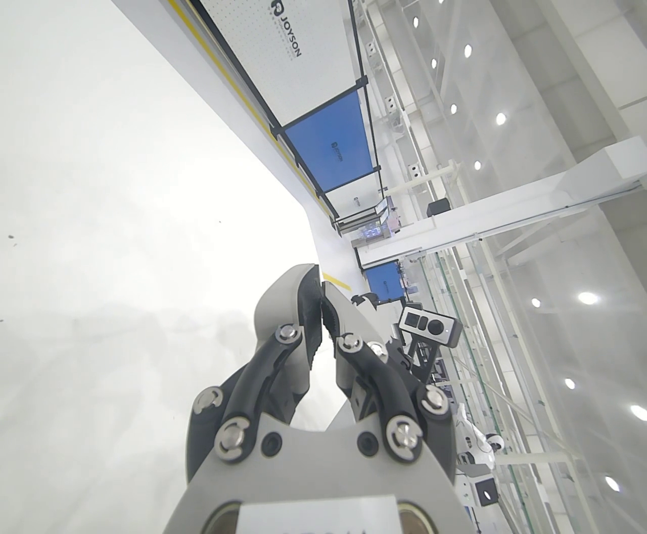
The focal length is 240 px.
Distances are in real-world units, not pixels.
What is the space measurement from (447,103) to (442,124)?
0.37m

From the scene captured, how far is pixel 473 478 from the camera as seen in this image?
1857 millimetres

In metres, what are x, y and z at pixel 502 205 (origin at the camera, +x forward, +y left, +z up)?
(2.657, -2.136, 0.903)

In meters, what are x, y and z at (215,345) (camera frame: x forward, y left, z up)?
(0.256, 0.118, -0.071)

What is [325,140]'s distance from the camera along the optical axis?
2325 mm

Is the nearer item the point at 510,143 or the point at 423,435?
the point at 423,435

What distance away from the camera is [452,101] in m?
3.98

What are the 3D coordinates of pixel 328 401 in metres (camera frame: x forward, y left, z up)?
(0.486, -0.019, -0.256)

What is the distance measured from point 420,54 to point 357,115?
395.9 cm

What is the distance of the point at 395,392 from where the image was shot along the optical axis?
0.231ft

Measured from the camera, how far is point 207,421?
0.07 meters

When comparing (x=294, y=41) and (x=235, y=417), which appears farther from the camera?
(x=294, y=41)

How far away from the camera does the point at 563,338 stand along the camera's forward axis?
3.09 m

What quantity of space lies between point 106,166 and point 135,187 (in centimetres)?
2.5

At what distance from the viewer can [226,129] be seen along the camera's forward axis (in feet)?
1.33

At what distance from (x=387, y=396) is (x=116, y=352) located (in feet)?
0.65

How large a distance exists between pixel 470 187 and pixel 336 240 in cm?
278.8

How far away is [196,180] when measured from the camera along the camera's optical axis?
30.1cm

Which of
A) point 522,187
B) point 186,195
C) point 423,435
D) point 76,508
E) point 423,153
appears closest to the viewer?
point 423,435

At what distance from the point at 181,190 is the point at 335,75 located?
211.5 centimetres

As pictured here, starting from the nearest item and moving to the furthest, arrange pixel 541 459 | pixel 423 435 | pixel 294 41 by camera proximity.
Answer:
pixel 423 435 < pixel 294 41 < pixel 541 459

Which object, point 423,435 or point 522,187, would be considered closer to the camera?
point 423,435

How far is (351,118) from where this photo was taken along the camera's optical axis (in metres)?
2.14
